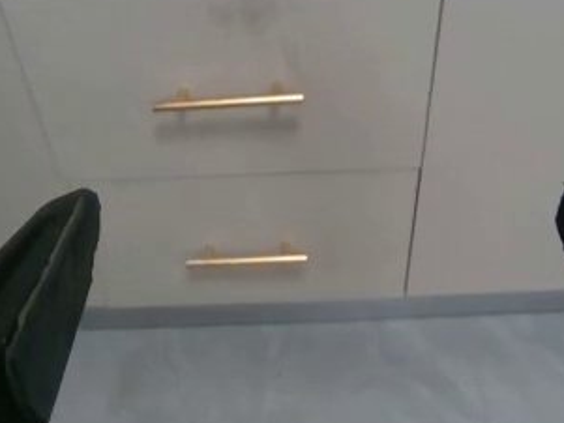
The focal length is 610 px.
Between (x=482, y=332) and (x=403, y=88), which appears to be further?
(x=482, y=332)

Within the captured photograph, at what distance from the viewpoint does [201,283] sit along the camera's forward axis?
898mm

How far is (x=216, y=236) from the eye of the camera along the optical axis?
82.8cm

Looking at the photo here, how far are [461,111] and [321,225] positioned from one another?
23.5cm

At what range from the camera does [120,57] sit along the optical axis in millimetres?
633

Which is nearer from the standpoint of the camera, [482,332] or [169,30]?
[169,30]

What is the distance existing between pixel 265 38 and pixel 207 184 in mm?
211

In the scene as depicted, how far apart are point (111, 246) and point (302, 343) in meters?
0.313

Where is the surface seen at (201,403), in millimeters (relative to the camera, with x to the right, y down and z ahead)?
(-114, 271, 859)

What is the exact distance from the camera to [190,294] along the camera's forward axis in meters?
0.915

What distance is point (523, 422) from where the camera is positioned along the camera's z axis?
2.690 ft

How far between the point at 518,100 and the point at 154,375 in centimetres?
61.7

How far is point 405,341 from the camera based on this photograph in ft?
2.971

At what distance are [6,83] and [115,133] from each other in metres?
0.123

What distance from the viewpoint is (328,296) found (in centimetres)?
92.7

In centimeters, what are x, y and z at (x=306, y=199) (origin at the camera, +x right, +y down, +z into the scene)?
(3.1, -1.6, 78.6)

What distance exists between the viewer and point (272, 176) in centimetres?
75.6

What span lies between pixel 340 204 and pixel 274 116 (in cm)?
16.4

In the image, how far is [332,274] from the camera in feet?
2.913

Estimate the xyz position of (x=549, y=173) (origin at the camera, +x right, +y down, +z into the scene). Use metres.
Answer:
(0.339, -0.049, 0.769)
